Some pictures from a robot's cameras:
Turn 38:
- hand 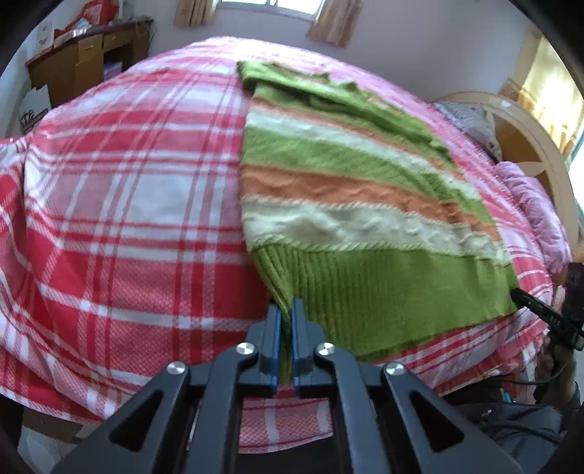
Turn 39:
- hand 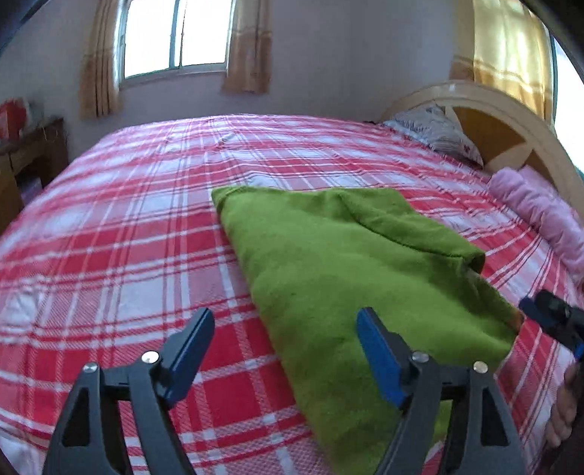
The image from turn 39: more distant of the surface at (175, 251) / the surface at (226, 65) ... surface at (226, 65)
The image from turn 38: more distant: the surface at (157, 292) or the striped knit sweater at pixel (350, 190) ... striped knit sweater at pixel (350, 190)
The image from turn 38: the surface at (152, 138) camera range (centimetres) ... 15.0
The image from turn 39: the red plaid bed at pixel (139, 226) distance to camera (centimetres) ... 23.0
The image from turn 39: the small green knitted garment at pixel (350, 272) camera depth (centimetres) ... 15.3
